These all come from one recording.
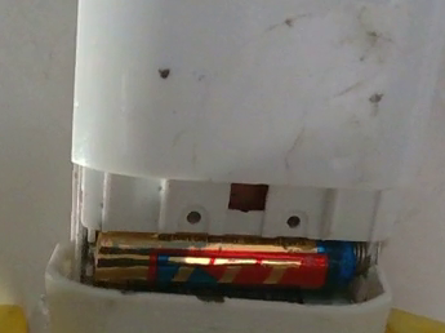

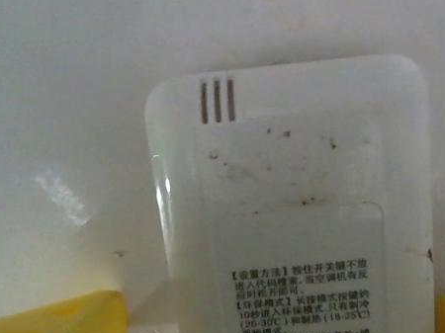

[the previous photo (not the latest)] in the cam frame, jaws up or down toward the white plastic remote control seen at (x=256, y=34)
up
